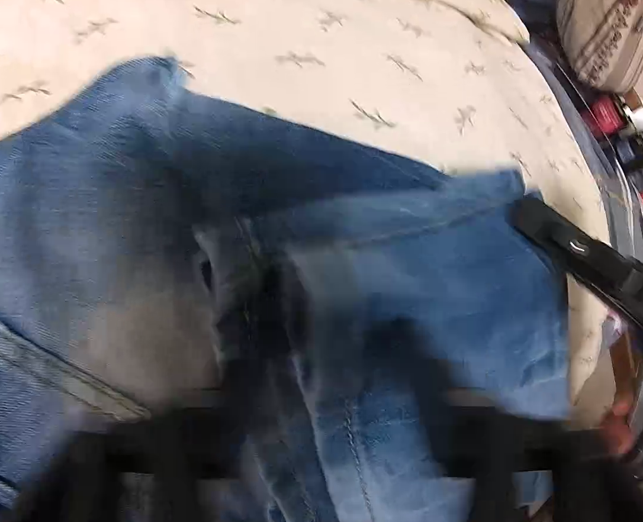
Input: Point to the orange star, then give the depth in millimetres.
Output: can't see any orange star
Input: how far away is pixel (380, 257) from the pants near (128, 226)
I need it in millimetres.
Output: 93 mm
